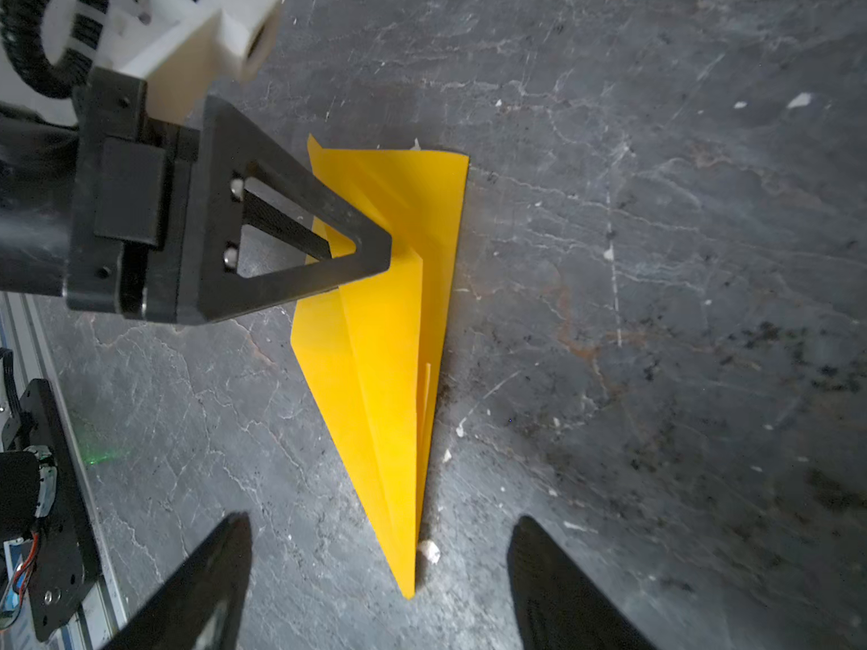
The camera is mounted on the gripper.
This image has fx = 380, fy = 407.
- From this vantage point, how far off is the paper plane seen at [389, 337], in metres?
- 0.192 meters
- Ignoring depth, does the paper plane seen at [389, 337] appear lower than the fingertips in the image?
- no
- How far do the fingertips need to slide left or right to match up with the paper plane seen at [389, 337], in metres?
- 0.007 meters to the right
